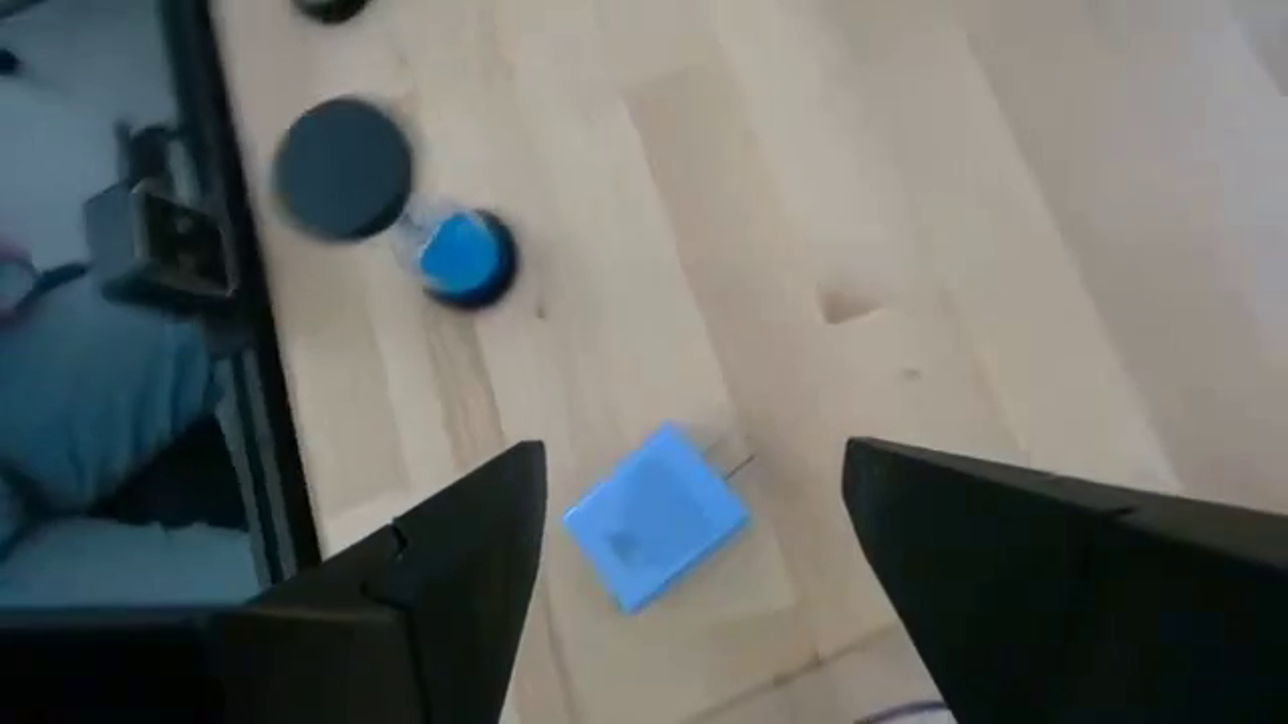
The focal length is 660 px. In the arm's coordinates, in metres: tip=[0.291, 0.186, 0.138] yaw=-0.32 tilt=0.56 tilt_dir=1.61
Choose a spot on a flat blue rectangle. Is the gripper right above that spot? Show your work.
Flat blue rectangle: pixel (655, 515)
Spot straight below the gripper: (752, 468)
Offset right in the picture ≈ -0.032 m
Offset up in the picture ≈ -0.017 m
Picture right, in the arm's axes = (cos(yaw), sin(yaw)) = (cos(-0.32), sin(-0.32)) = (0.949, -0.315)
Picture up, in the arm's axes = (-sin(yaw), cos(yaw)) = (0.315, 0.949)
Move = offset right × picture right + offset up × picture up = -0.032 × (0.949, -0.315) + (-0.017) × (0.315, 0.949) = (-0.036, -0.006) m
Target = tip + move = (0.291, 0.186) + (-0.036, -0.006) = (0.255, 0.180) m
Distance to move = √((-0.036)² + (-0.006)²) = 0.036 m
Lined up (within 0.02 m)? 0.036 ≥ 0.02, so no
